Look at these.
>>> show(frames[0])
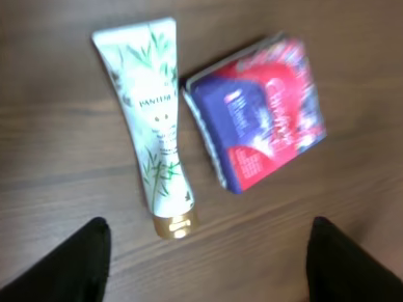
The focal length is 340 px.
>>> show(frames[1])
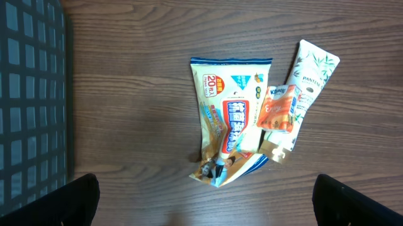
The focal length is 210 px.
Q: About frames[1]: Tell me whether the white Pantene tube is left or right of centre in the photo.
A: right
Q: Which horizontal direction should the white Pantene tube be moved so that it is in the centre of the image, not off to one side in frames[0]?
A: right
